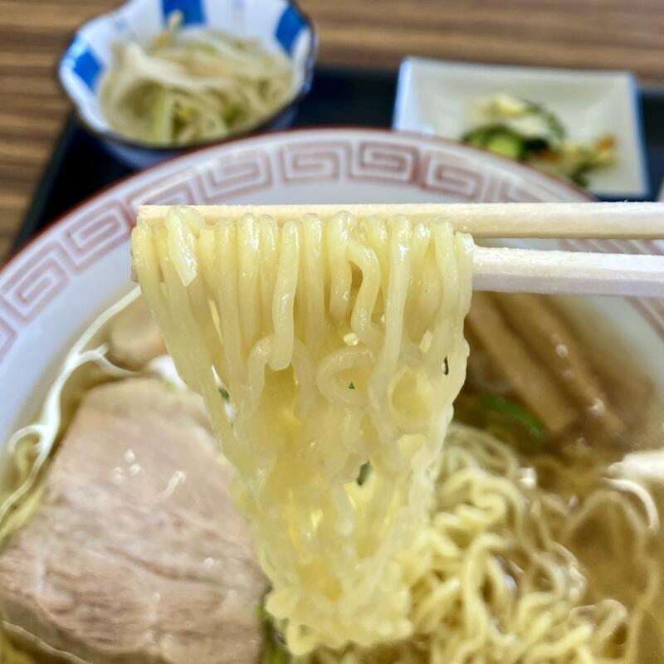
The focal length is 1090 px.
Give me the width of the noodle at pixel <322, 393>, please. [m] Just the number.

0.067

Measure the noodle at pixel <322, 393> for me, longest side. [m] Just the number.

0.111

Along its longest axis, how long is the side noodle salad (m)? Just the number.

0.079

From where the camera stands, is the noodle at pixel <322, 393> or the white rectangular dish closer?

noodle

